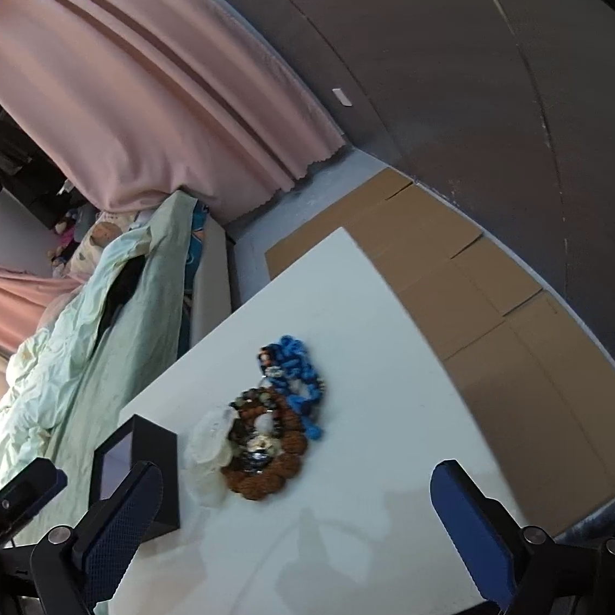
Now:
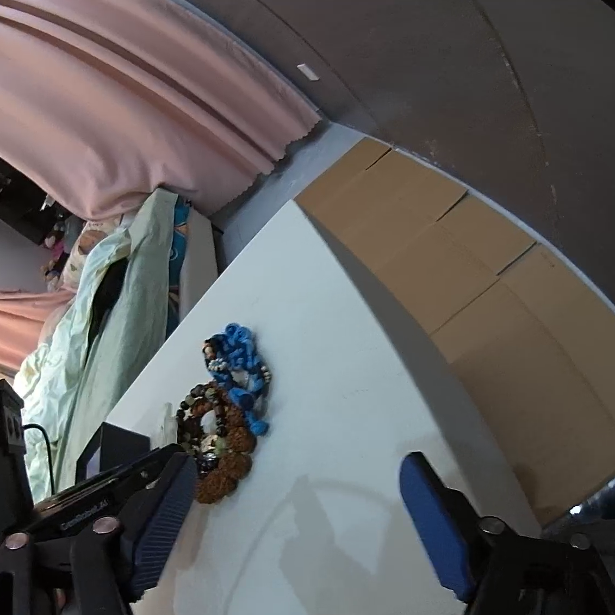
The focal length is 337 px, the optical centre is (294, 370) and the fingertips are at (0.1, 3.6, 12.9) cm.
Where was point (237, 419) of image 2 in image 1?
[294, 423]
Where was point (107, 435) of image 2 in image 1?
[139, 427]
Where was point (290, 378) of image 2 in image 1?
[344, 391]
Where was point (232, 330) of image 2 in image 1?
[286, 341]
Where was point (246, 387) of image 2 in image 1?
[298, 395]
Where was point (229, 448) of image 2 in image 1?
[283, 449]
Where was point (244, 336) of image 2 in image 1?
[298, 349]
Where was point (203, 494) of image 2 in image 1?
[252, 491]
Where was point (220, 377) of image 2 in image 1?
[277, 383]
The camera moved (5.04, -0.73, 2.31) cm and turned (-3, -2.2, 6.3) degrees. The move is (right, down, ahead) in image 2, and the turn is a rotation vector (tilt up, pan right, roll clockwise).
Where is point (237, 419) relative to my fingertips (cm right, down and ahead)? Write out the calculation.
Same point in image 1: (294, 423)
Lens distortion: small
Without the rotation = (294, 423) rotated by (3, 2.2, -6.3) degrees = (312, 404)
Parallax in x = 312 - 237 = 75 px
Pixels from centre = 312 - 294 = 18 px
Depth = (focal length × move right - pixels from centre × move ahead) / parallax = (337 × 5.04 - 18 × 2.31) / 75 = (1698.48 - 41.58) / 75 = 1656.9 / 75 = 22.1 cm
Right of the camera = (x - centre x) × depth / focal length = (237 - 294) × 22.1 / 337 = -3.7 cm
Down from the camera = (y - centre y) × depth / focal length = (419 - 370) × 22.1 / 337 = 3.2 cm
From the fingertips = (right, down, depth) - fingertips = (-3.7, 3.2, 22.1) - (0.1, 3.6, 12.9) = (-3.8, -0.4, 9.2) cm
Between the fingers? no
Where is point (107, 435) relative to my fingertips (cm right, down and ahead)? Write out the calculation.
Same point in image 1: (139, 427)
Lens distortion: too large to triangulate
Depth by eye ≈ 30.3 cm
Right of the camera ≈ -19.1 cm
Down from the camera ≈ 6.7 cm
From the fingertips = (right, down, depth) - fingertips = (-19.1, 6.7, 30.3) - (0.1, 3.6, 12.9) = (-19.2, 3.1, 17.4) cm
Between the fingers? no
